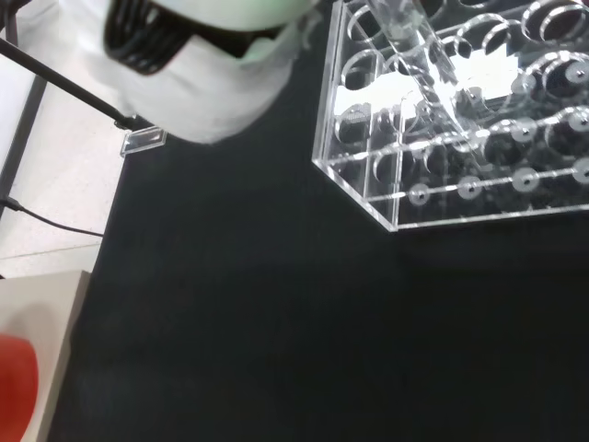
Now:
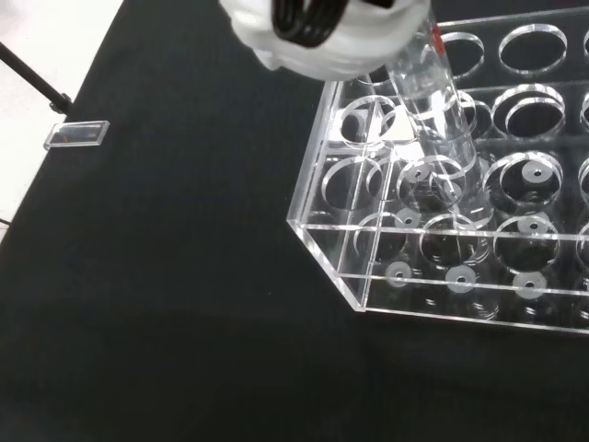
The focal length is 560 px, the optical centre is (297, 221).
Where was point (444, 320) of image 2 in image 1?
[462, 224]
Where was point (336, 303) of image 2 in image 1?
[373, 227]
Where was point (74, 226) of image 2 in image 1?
[158, 213]
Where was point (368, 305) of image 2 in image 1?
[399, 223]
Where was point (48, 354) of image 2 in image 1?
[159, 313]
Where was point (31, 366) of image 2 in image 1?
[148, 325]
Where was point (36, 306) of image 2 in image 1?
[142, 280]
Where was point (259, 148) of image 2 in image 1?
[292, 117]
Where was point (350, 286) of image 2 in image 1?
[379, 210]
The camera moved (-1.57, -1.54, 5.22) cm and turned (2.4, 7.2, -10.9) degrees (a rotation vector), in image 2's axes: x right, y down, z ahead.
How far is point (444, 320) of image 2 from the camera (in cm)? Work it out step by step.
Same point in image 1: (462, 224)
Lens distortion: small
Without the rotation = (462, 224) rotated by (-2.4, -7.2, 10.9) degrees = (383, 271)
Shift in x = 383 - 444 = -61 px
Pixels from centre = 383 - 297 = 86 px
Depth = (focal length × move right - pixels from centre × move ahead) / shift = (560 × (-1.57) - 86 × 5.22) / (-61) = (-879.2 - 448.92) / (-61) = -1328.12 / (-61) = 21.8 cm
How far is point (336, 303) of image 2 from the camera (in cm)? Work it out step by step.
Same point in image 1: (373, 227)
Lens distortion: small
Without the rotation = (373, 227) rotated by (-2.4, -7.2, 10.9) degrees = (298, 258)
Shift in y = 258 - 303 = -45 px
Pixels from centre = 258 - 221 = 37 px
Depth = (focal length × move down - pixels from centre × move ahead) / shift = (560 × (-1.54) - 37 × 5.22) / (-45) = (-862.4 - 193.14) / (-45) = -1055.54 / (-45) = 23.5 cm
